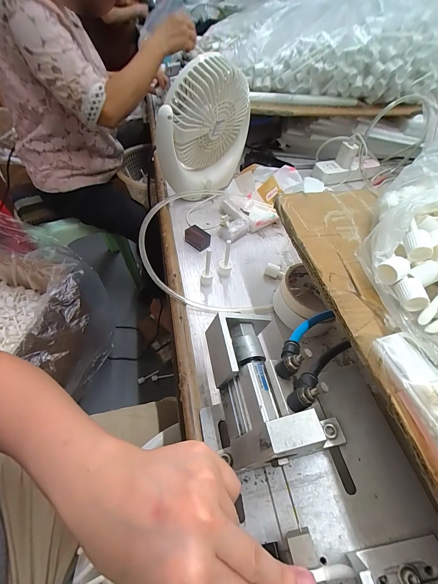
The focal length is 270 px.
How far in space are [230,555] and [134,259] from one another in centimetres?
119.0

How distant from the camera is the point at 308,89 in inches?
23.05

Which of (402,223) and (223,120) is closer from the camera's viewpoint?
(402,223)

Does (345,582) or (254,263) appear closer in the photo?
(345,582)

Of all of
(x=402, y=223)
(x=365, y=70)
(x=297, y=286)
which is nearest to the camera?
(x=402, y=223)

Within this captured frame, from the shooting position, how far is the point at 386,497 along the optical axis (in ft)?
0.68

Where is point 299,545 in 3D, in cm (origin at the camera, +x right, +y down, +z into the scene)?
(5.3, 16.5, 17.8)

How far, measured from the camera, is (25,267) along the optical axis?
75.8cm

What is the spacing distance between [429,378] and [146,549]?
182 millimetres

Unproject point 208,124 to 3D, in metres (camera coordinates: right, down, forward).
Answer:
(-0.018, -0.274, 0.448)

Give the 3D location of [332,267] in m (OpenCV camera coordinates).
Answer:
(0.104, -0.022, 0.250)

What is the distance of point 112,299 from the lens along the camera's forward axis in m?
1.23

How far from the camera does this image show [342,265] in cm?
25.1

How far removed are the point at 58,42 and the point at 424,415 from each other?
83.1 cm

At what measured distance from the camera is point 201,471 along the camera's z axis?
0.518ft

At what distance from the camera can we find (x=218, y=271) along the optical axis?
0.42 metres

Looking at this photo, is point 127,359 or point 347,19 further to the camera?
point 127,359

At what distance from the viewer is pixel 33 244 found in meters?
0.82

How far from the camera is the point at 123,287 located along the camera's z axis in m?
1.27

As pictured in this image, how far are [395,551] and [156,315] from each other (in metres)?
0.99

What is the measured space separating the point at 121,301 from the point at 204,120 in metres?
0.95

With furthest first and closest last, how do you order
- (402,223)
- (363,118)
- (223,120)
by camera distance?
(363,118), (223,120), (402,223)

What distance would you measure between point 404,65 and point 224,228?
0.52 m
